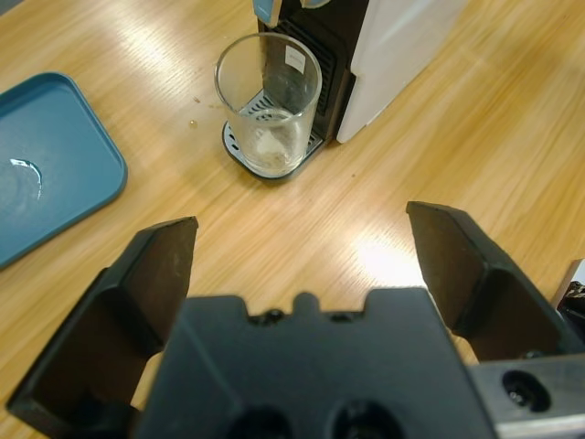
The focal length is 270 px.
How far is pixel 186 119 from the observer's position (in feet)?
0.953

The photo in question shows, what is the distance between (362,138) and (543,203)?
0.717ft

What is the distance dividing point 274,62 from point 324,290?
199 mm

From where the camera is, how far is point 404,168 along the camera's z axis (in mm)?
299

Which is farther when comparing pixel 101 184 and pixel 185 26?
pixel 185 26

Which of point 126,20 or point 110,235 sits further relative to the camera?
point 126,20

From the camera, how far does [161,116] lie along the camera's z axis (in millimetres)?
289

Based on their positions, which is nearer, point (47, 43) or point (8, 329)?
point (8, 329)

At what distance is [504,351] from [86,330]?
10.8 centimetres

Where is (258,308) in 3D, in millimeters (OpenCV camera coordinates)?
(-38, 67, 253)

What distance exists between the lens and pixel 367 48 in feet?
0.569

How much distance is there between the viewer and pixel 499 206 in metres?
0.299

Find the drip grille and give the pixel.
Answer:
(236,153)

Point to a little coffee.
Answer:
[271,146]

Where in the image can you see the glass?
(268, 112)

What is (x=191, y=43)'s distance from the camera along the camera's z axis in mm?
313

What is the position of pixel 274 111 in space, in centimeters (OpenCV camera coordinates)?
(-2.3, -12.0, 25.9)

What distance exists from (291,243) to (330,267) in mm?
45

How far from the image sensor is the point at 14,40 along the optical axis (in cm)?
29.5

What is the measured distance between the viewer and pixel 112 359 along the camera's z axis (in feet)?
0.239
